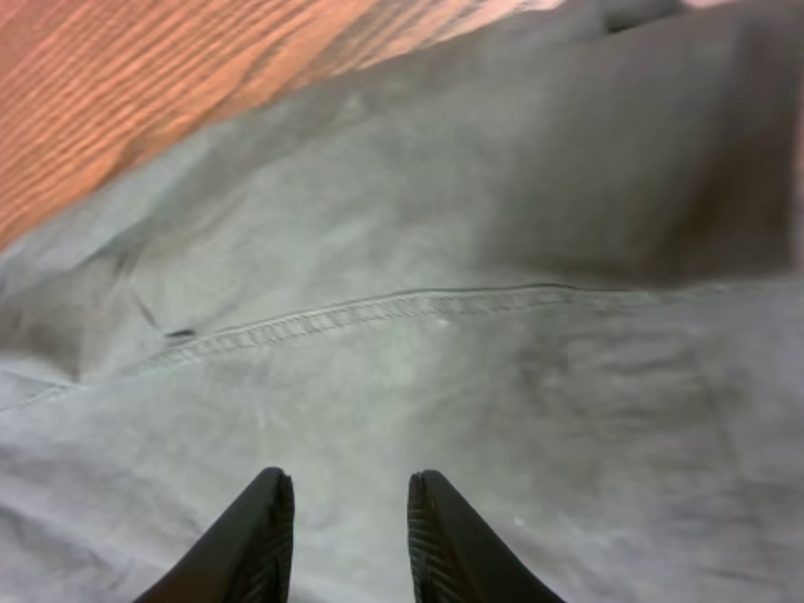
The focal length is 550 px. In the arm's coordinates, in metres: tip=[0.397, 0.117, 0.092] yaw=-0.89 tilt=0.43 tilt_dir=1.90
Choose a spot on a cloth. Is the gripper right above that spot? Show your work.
Cloth: pixel (451, 270)
Going straight down, the gripper lands at: (467, 326)
Gap right in the picture: about -0.006 m
Gap up in the picture: about 0.019 m
Picture right, in the arm's axes = (cos(yaw), sin(yaw)) = (cos(-0.89), sin(-0.89)) = (0.629, -0.777)
Picture up, in the arm's axes = (-sin(yaw), cos(yaw)) = (0.777, 0.629)
Move = gap right * picture right + gap up * picture up = -0.006 * (0.629, -0.777) + 0.019 * (0.777, 0.629) = (0.011, 0.017) m
Target = tip + move = (0.397, 0.117) + (0.011, 0.017) = (0.408, 0.134) m
Distance to move = sqrt(0.011^2 + 0.017^2) = 0.02025 m
Lined up (within 0.02 m)? 0.02025 >= 0.02, so no
